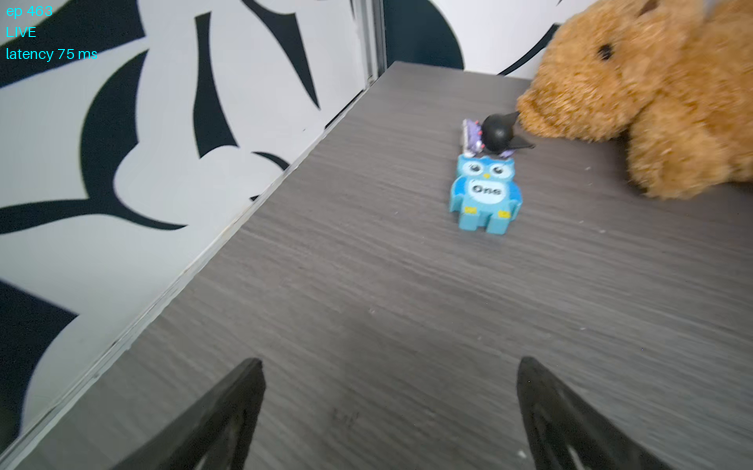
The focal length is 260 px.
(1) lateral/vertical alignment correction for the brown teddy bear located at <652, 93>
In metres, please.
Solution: right: 0.225; up: 0.082
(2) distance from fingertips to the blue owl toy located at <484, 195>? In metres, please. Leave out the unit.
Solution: 0.163
